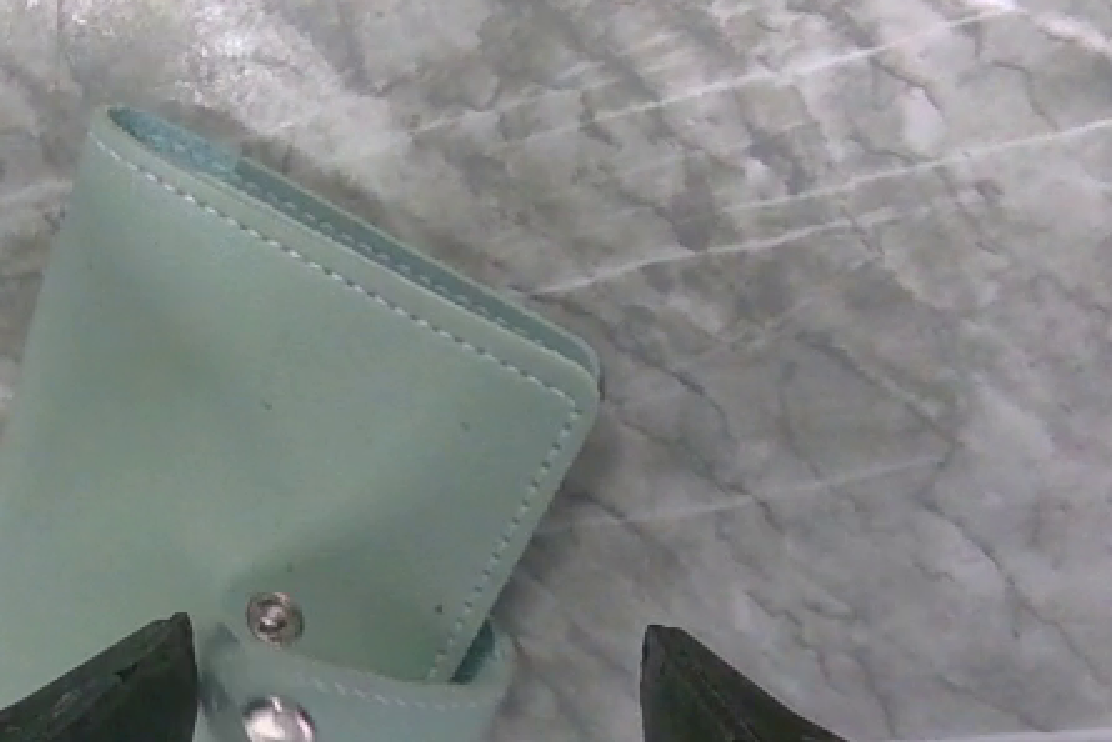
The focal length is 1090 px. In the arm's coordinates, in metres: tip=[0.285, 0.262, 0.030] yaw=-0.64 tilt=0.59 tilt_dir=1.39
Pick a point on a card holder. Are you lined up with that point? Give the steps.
Card holder: pixel (298, 423)
Going straight down, the gripper lands at: (416, 637)
Offset right in the image ≈ -0.016 m
Offset up in the image ≈ 0.029 m
Image right, in the arm's axes = (cos(yaw), sin(yaw)) = (cos(-0.64), sin(-0.64)) = (0.802, -0.597)
Image up, in the arm's axes = (-sin(yaw), cos(yaw)) = (0.597, 0.802)
Move = offset right × image right + offset up × image up = -0.016 × (0.802, -0.597) + 0.029 × (0.597, 0.802) = (0.004, 0.033) m
New position = tip + move = (0.285, 0.262) + (0.004, 0.033) = (0.289, 0.295) m
Length of the move = √(0.004² + 0.033²) = 0.033 m
Lined up (within 0.02 m)? 0.033 ≥ 0.02, so no
